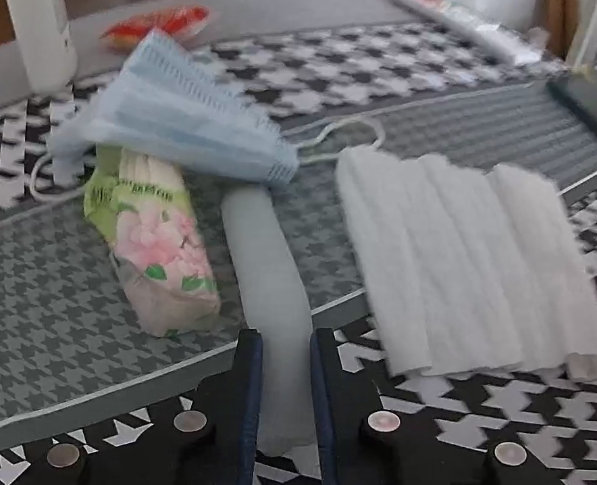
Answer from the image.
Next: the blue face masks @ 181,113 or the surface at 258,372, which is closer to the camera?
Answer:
The surface at 258,372.
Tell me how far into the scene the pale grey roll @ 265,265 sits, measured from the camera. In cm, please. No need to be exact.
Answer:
15 cm.
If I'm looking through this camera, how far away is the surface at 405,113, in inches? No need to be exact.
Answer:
10 in.
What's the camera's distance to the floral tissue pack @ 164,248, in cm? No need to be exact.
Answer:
13 cm.
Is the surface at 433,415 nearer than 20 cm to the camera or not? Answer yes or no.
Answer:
Yes.
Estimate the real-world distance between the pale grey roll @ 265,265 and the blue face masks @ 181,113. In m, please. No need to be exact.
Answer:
0.07 m.
